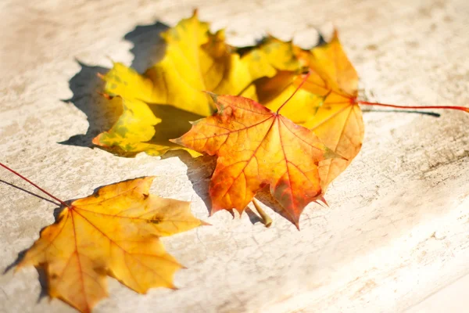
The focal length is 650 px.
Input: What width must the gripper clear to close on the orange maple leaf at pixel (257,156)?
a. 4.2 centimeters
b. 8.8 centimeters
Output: b
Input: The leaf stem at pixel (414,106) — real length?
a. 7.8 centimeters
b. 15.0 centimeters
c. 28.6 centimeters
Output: a
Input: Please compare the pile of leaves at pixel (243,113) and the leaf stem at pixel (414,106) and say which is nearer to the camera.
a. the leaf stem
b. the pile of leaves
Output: b
